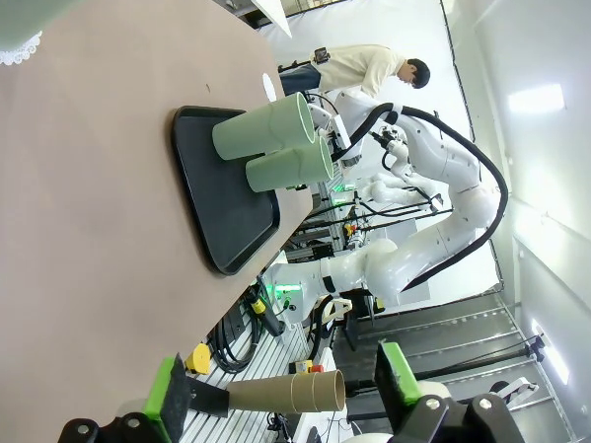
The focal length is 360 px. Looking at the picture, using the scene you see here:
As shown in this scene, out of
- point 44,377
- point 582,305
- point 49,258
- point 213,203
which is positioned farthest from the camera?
point 582,305

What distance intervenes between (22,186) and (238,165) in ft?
1.50

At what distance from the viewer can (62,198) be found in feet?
0.87

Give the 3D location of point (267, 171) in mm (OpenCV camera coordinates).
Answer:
(-51, -94, 666)

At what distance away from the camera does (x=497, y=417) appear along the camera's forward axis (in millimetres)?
81

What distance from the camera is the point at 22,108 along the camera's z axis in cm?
22.7

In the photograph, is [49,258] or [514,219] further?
[514,219]

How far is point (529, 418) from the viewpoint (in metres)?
2.78

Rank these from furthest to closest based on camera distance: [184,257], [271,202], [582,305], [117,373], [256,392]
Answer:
[582,305] > [271,202] > [256,392] > [184,257] > [117,373]

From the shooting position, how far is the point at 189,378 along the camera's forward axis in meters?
0.58

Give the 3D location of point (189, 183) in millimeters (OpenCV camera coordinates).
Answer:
(-142, -52, 467)

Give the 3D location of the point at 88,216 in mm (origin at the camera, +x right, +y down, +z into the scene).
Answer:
(-190, -6, 292)

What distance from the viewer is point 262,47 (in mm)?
1052

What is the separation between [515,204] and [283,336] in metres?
3.64

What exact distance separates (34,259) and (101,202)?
10.1 centimetres

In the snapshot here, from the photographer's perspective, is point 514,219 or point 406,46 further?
point 514,219

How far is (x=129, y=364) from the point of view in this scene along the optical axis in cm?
29.7

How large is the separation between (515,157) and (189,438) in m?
4.00

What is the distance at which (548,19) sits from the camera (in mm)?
2110

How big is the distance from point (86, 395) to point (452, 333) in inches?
165.30

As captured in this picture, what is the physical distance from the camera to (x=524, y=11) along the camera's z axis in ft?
7.79

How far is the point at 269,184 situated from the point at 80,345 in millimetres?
487
